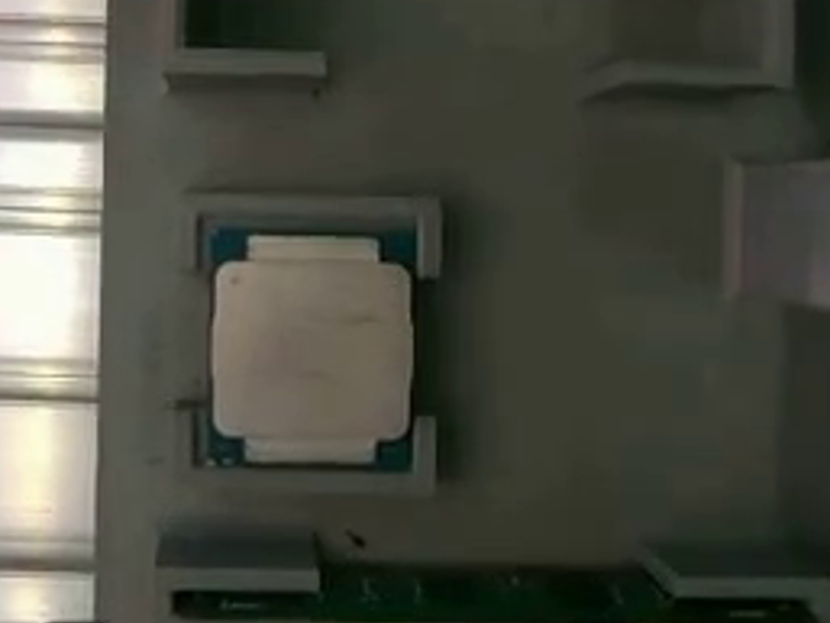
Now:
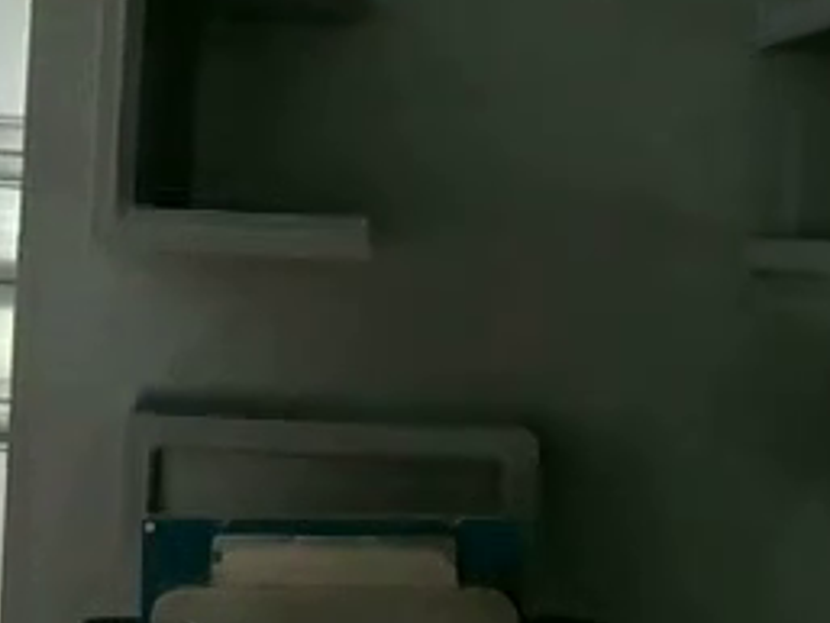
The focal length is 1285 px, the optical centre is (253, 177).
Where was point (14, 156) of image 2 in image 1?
[96, 43]
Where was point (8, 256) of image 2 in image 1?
[95, 107]
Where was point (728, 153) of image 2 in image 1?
[562, 26]
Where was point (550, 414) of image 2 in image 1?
[450, 200]
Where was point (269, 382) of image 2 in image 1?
[266, 182]
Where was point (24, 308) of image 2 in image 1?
[105, 139]
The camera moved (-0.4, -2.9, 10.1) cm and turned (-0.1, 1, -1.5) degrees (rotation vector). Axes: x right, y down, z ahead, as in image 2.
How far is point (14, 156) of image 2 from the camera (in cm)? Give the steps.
In image 1: (96, 43)
Lens distortion: small
Without the rotation = (96, 43) rotated by (0.1, -1, 1.5) degrees = (77, 36)
Parallax in y = 36 − 156 = -120 px
Pixels from centre = 36 − 177 = -141 px
Depth = (focal length × move down − pixels from centre × move ahead) / parallax = (1285 × (-2.9) − (-141) × 10.1) / (-120) = (-3726.5 − (-1424.1)) / (-120) = -2302.4 / (-120) = 19.2 cm
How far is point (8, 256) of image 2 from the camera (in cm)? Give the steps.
In image 1: (95, 107)
Lens distortion: small
Without the rotation = (95, 107) rotated by (0.1, -1, 1.5) degrees = (74, 100)
Parallax in y = 100 − 256 = -156 px
Pixels from centre = 100 − 177 = -77 px
Depth = (focal length × move down − pixels from centre × move ahead) / parallax = (1285 × (-2.9) − (-77) × 10.1) / (-156) = (-3726.5 − (-777.7)) / (-156) = -2948.8 / (-156) = 18.9 cm
